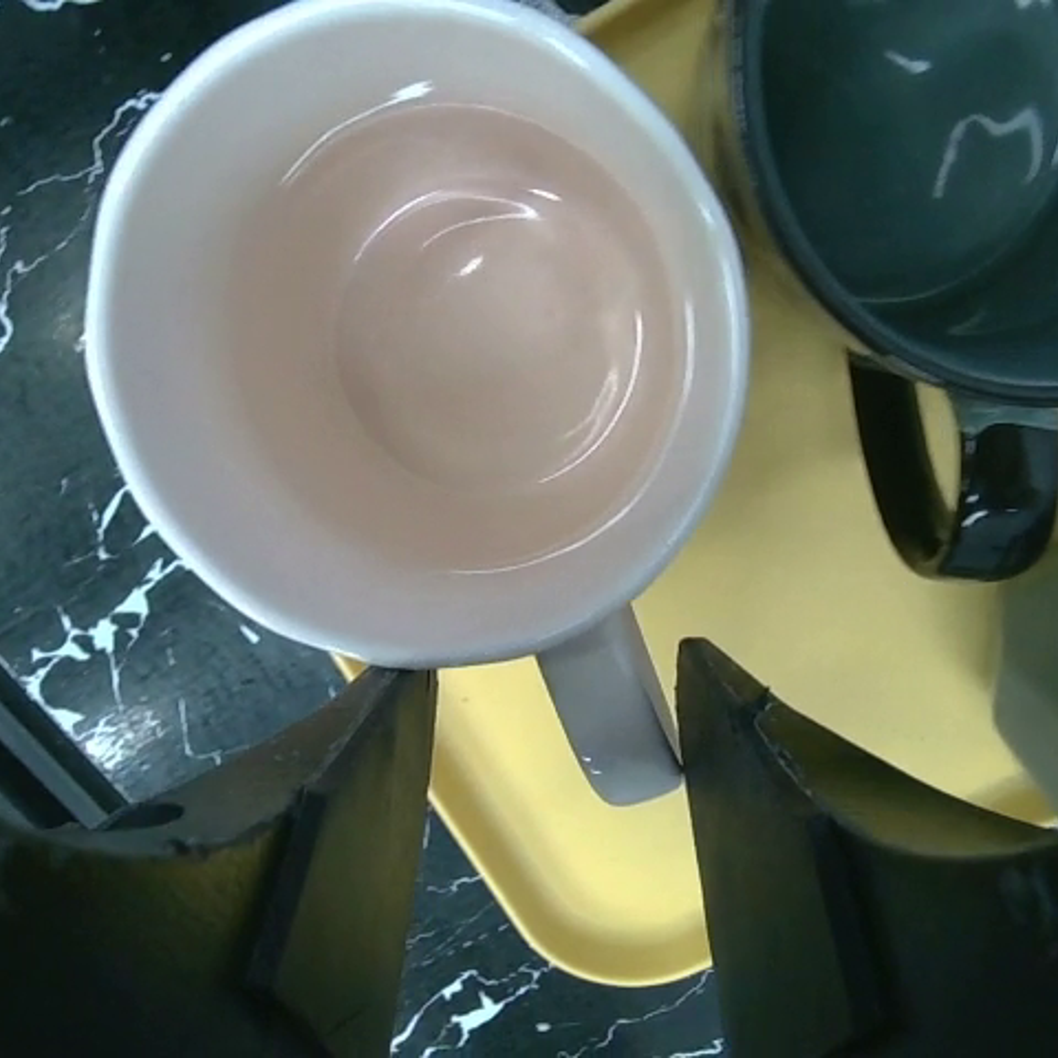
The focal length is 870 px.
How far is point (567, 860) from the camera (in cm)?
24.3
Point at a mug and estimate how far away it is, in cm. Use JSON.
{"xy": [395, 452], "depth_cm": 14.4}
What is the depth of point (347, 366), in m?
0.141
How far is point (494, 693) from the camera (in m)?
0.228
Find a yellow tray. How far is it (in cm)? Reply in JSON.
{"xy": [787, 578], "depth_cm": 21.6}
